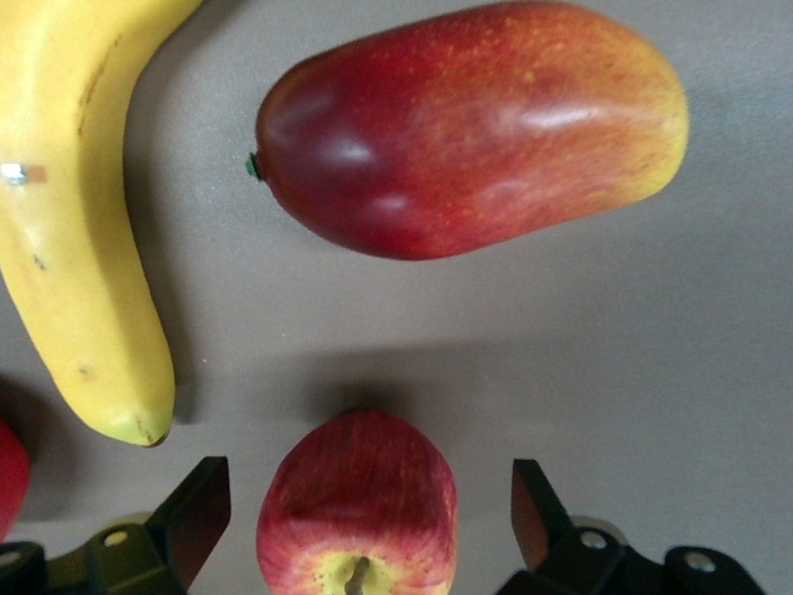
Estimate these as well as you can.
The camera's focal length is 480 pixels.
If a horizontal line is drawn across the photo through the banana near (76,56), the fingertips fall below it.
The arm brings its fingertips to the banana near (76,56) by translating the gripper 8 centimeters left, 13 centimeters up and 2 centimeters back.
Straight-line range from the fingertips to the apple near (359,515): 2 centimeters.
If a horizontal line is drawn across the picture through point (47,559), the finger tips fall above it.
